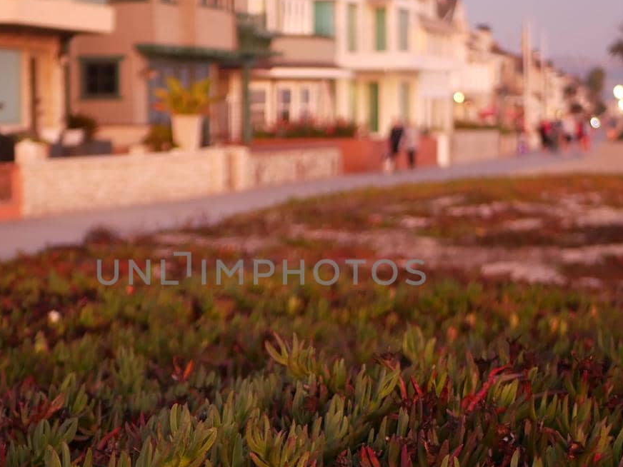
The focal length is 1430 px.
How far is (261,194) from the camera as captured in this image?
105 feet

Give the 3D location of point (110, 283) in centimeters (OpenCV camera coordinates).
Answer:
(-144, 36, 1020)

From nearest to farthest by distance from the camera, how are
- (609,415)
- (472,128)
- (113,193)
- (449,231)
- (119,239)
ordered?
(609,415), (119,239), (449,231), (113,193), (472,128)

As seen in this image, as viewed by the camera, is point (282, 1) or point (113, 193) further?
point (282, 1)

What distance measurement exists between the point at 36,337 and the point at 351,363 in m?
1.70

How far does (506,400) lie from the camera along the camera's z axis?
170 inches

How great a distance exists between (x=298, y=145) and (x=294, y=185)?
8.29 metres

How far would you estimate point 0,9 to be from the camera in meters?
29.5

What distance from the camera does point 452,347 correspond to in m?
6.14

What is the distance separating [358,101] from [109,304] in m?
55.6

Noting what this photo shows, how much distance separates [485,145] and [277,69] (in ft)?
56.5

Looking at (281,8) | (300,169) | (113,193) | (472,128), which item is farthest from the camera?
(472,128)

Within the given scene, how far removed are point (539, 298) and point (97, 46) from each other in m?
29.0

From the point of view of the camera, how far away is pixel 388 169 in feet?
154

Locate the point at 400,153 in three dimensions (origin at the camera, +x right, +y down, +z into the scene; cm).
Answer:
(321, -287, 5180)

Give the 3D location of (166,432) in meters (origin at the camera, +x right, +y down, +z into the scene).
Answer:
(-0.41, 0.56, 3.98)

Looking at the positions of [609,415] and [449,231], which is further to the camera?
[449,231]

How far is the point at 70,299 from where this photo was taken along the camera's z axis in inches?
351

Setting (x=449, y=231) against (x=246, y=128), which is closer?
(x=449, y=231)

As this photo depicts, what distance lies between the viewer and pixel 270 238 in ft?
60.7

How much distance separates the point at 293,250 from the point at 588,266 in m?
3.19

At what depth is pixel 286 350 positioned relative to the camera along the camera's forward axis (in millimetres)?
4996

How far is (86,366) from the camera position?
602 centimetres
